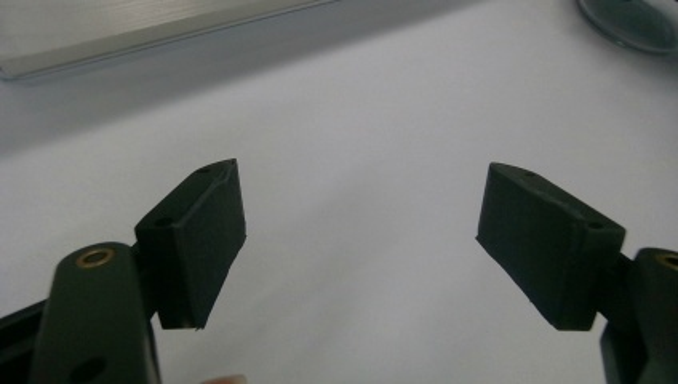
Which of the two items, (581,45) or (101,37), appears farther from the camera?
(581,45)

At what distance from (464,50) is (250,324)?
0.850 ft

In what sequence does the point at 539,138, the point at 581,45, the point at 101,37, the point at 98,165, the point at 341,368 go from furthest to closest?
the point at 581,45 → the point at 539,138 → the point at 101,37 → the point at 98,165 → the point at 341,368

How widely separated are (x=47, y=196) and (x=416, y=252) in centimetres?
17.8

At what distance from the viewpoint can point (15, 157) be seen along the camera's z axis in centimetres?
16.2

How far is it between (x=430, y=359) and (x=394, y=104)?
0.509 ft

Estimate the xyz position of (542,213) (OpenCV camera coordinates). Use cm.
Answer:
(4.9, 0.5, 8.2)

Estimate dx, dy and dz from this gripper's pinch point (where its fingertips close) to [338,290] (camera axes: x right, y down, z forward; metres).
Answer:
(-0.005, 0.051, 0.057)

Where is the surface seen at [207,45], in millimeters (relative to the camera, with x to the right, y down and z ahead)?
(-85, -95, 223)

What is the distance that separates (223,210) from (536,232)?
79mm

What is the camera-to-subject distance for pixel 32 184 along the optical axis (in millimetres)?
158

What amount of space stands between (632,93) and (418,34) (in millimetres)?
203

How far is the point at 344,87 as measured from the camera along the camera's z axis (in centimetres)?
23.2

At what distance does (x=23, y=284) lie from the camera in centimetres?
13.8

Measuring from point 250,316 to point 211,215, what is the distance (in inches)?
3.23

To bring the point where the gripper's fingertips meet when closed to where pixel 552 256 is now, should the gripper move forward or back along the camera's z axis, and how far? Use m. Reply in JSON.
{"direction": "back", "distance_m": 0.028}

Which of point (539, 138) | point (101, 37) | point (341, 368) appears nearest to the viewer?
point (341, 368)

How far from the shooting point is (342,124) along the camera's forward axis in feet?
0.710

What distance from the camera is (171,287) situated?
0.243ft

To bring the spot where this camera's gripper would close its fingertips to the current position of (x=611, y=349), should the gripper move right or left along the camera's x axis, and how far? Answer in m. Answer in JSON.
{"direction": "right", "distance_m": 0.049}

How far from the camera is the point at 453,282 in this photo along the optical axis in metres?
0.179

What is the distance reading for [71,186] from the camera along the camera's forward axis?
161 mm

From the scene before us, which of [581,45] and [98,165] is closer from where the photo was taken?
[98,165]

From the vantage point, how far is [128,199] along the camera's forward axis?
16.4 cm

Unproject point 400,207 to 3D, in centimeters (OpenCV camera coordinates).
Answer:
(3.4, 0.8, 19.5)

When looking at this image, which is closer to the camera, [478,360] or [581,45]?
[478,360]

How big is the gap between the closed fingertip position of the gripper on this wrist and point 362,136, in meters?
0.111
